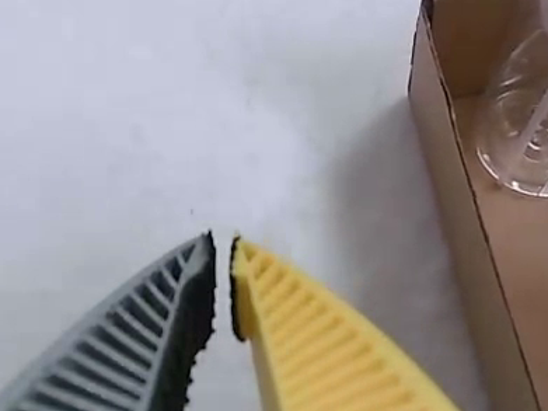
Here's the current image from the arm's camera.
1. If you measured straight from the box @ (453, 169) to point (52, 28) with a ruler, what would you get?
The distance is about 13.9 cm.
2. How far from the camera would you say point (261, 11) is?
Its depth is about 20.9 cm.
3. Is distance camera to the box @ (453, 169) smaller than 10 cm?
No
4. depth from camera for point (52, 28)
Roughly 21.0 cm.
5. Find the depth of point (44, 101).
20.1 cm from the camera.
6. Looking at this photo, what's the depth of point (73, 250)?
Approximately 18.5 cm.
